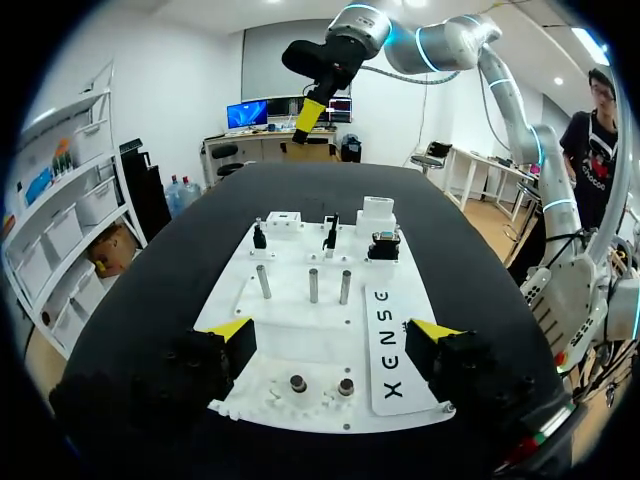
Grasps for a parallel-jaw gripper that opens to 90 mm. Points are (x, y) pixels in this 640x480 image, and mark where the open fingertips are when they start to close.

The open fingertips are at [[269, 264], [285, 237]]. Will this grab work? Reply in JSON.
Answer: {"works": false, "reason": "misses"}

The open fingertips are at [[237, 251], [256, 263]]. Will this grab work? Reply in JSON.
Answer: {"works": false, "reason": "misses"}

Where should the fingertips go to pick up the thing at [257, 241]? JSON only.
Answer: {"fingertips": [[247, 250], [274, 245]]}

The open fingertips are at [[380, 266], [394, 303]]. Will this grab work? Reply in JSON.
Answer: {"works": false, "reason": "misses"}

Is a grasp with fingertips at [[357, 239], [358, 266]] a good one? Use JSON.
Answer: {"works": false, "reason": "slips"}

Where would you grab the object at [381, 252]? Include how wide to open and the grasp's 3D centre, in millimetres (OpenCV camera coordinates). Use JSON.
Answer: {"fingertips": [[349, 252], [412, 254]], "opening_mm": 85, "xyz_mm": [67, 12, 266]}

